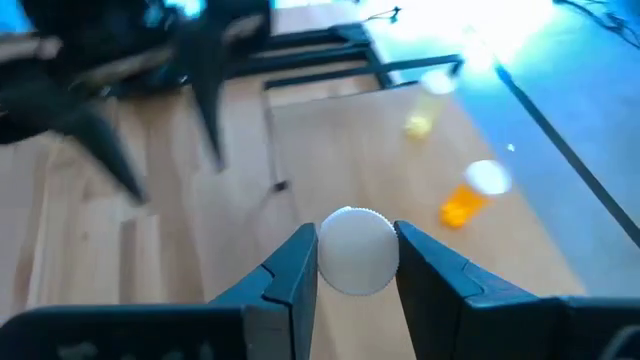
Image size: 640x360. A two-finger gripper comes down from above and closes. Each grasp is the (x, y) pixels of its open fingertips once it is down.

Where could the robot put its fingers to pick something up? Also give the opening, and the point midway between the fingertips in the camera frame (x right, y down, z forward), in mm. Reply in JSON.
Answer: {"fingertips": [[443, 176], [495, 220]], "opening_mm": 48, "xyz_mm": [106, 13, 241]}

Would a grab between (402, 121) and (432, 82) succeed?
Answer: Yes

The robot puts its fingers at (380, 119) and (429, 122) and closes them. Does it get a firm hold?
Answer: No

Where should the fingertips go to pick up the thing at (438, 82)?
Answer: [[403, 96], [452, 117]]

